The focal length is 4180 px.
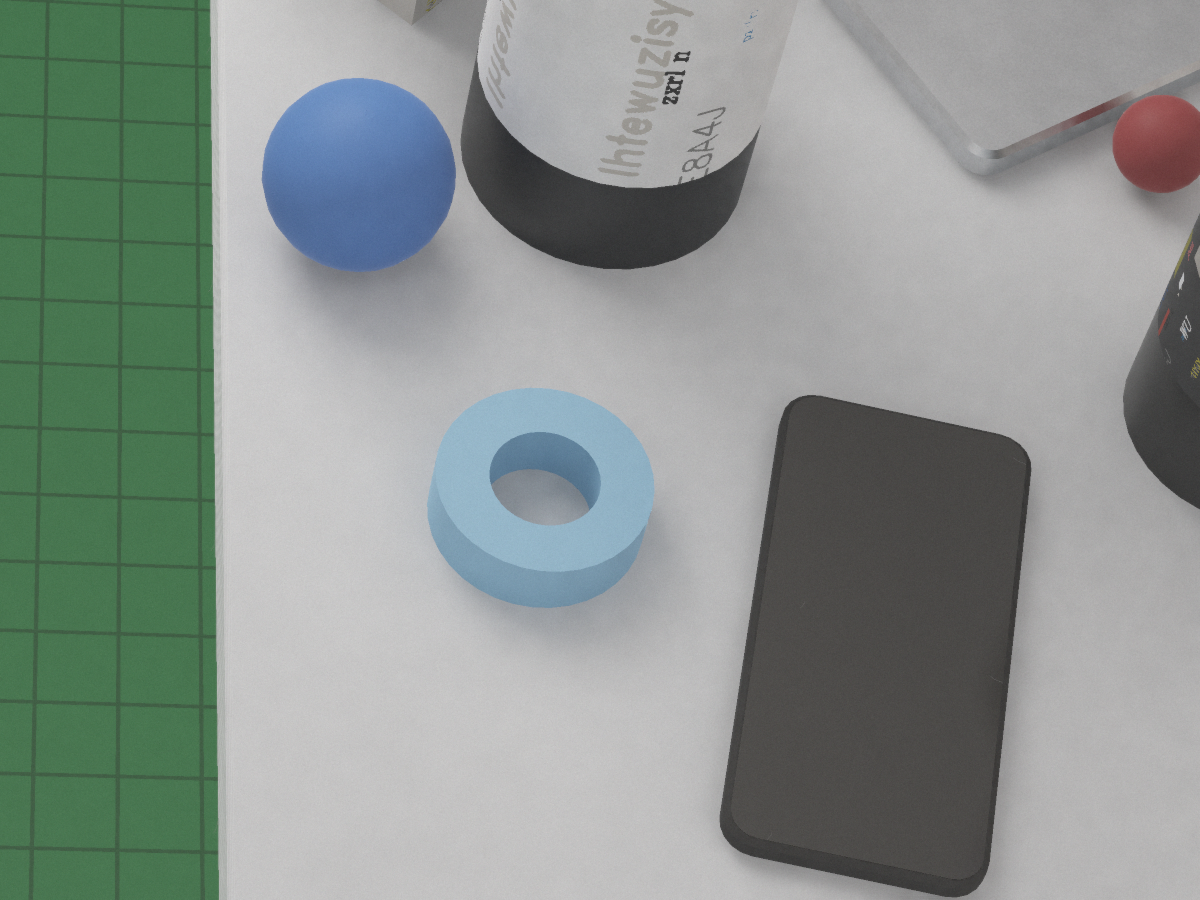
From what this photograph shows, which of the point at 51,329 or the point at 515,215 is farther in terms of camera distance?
the point at 51,329

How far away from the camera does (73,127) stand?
2305 millimetres

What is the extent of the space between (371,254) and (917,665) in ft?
0.647

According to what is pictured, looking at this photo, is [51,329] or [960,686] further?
[51,329]

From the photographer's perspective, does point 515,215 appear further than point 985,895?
Yes

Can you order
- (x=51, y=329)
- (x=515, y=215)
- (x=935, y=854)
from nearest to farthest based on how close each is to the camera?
1. (x=935, y=854)
2. (x=515, y=215)
3. (x=51, y=329)

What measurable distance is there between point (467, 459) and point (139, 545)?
994 millimetres

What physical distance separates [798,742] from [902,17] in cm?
26.9

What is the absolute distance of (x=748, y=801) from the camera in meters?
1.147

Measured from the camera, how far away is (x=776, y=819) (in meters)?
1.146

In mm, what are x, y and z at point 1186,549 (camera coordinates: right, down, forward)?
(172, 29, 1229)

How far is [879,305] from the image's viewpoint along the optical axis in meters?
1.263

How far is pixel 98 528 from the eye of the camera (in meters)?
2.159

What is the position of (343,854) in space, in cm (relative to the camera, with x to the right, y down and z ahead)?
(-6.9, 10.9, 112.8)

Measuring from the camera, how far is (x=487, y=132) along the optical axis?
1240mm

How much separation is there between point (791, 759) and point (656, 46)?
20.2 centimetres

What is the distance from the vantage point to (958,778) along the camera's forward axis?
116.2 cm

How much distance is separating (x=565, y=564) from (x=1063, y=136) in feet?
0.796

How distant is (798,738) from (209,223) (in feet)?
3.838

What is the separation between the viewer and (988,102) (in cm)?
130.0

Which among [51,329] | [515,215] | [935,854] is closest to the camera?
[935,854]

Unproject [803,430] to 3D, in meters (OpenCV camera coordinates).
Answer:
(0.059, -0.006, 1.222)

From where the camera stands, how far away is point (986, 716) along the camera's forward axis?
1.175 metres
